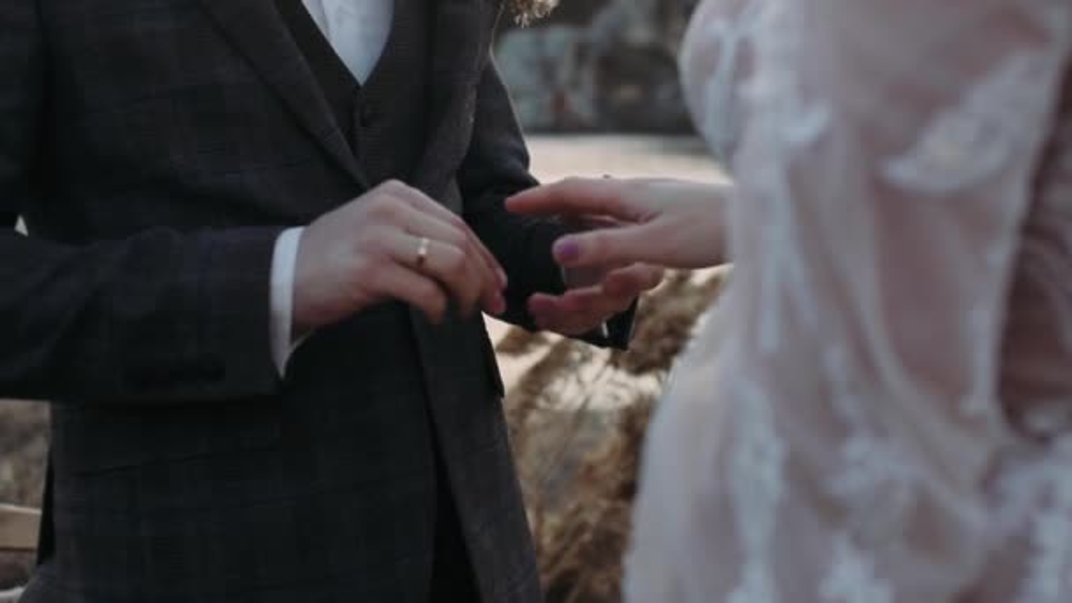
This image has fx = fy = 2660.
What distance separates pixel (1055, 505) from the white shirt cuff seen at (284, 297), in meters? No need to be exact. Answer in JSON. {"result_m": 0.7}
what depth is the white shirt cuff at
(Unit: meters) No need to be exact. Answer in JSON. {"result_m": 2.0}
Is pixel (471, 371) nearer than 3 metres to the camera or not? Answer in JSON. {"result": true}
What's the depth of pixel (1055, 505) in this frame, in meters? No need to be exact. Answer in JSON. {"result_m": 1.6}
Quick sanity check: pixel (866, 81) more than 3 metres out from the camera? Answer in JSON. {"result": false}
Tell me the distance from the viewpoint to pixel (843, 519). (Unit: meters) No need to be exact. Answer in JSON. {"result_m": 1.6}
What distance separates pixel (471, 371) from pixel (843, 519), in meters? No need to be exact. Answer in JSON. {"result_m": 0.7}
